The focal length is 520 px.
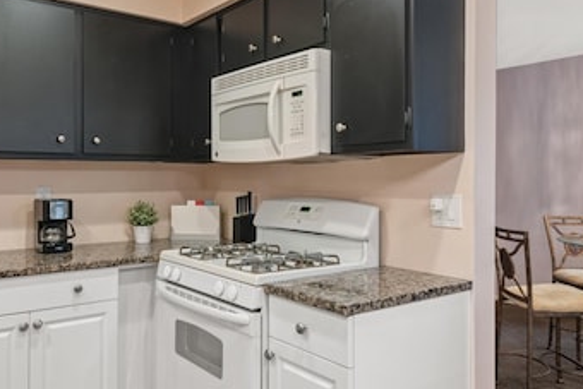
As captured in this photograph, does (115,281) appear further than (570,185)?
No

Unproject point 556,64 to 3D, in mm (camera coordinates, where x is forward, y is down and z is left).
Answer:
(5264, -1267, -2539)

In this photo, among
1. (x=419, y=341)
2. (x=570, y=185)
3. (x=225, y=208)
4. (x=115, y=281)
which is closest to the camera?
(x=419, y=341)

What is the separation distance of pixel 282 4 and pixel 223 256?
1170mm

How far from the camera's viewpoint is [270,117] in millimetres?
2255

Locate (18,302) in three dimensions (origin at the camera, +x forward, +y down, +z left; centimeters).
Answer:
(214, 46, 116)

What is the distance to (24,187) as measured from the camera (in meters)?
2.74

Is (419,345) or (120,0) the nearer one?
(419,345)

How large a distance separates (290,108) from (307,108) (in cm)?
10

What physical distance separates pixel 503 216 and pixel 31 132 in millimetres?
4797

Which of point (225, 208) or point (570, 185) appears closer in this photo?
point (225, 208)

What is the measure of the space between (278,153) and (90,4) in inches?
54.5

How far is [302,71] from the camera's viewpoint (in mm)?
2135

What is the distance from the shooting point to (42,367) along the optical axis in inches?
87.1

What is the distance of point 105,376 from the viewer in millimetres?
2402

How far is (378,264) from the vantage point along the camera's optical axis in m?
2.28

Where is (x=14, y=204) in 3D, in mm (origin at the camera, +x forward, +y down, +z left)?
(2700, 55, 1493)

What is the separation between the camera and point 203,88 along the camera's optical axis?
2.90 meters

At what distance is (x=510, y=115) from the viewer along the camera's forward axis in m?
5.65

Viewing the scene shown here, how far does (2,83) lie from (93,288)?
1.09 metres

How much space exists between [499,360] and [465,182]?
2.47 metres

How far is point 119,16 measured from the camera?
9.22ft

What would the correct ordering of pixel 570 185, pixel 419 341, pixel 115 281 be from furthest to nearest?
pixel 570 185 > pixel 115 281 > pixel 419 341
